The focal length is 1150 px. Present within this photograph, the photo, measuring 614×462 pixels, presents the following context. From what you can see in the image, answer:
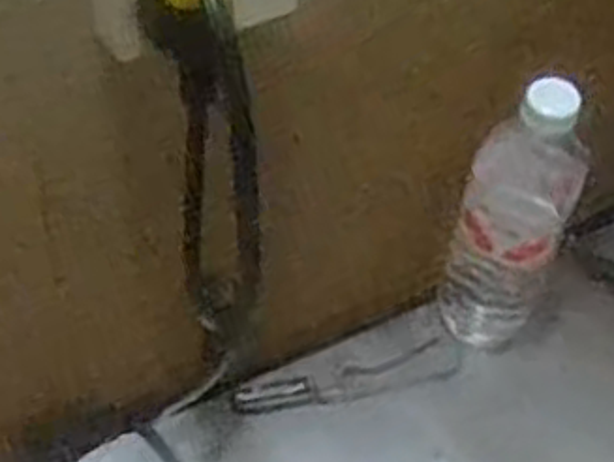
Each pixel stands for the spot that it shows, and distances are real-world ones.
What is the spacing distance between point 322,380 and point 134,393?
13.5 cm

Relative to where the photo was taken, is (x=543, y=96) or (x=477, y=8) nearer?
(x=543, y=96)

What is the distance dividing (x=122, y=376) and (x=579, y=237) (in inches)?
14.62

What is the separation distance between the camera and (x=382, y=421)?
2.642 ft

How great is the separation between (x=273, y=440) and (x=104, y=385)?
0.398 feet

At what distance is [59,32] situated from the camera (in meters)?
0.743

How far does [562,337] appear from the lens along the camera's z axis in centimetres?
84.9

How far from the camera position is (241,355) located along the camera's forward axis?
816 mm

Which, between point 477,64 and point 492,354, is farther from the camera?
point 477,64

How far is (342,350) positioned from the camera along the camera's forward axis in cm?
84.0

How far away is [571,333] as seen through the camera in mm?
855

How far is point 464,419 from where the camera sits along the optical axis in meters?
0.810

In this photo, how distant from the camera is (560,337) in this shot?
851 millimetres

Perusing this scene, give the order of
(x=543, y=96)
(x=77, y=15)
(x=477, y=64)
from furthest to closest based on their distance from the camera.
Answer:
1. (x=477, y=64)
2. (x=77, y=15)
3. (x=543, y=96)

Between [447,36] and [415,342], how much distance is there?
0.283m

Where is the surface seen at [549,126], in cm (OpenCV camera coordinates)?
(13.8, -5.9, 67.1)

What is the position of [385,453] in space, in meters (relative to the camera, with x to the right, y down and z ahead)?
(0.054, 0.152, 0.790)

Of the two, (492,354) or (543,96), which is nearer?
(543,96)

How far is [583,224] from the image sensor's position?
36.39 inches

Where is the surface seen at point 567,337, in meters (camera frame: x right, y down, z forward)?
(0.188, 0.077, 0.850)

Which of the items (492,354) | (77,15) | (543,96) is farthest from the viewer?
(492,354)

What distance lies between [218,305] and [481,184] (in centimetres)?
21.2
